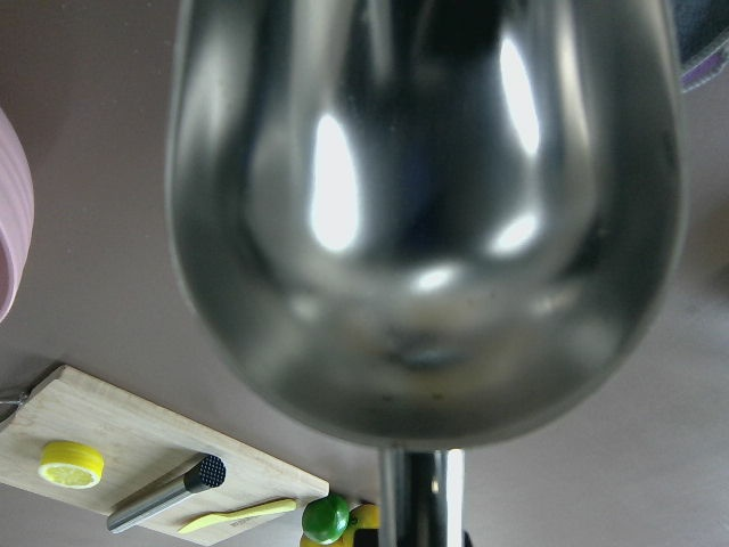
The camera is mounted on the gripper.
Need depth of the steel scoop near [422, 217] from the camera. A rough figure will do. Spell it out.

Fifteen centimetres.

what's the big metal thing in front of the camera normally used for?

It's a scoop, normally used for picking up and moving loose stuff like ice or dry ingredients.

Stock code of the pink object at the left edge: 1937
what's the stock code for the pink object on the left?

Its stock code is 1937.

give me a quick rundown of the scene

A shiny metal scoop fills most of the view, over a plain brownish-grey surface. At the bottom left there's a wooden board with a yellow lemon-like piece, a metal tool with a textured black end and a yellow utensil, with some green and yellow fruit-like items beside it. Part of a pink object shows at the left edge and a bit of dark fabric-like material at the top right.

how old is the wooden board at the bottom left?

Can't tell the board's age from a photo.

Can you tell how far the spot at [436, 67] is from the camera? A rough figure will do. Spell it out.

Seventeen centimetres.

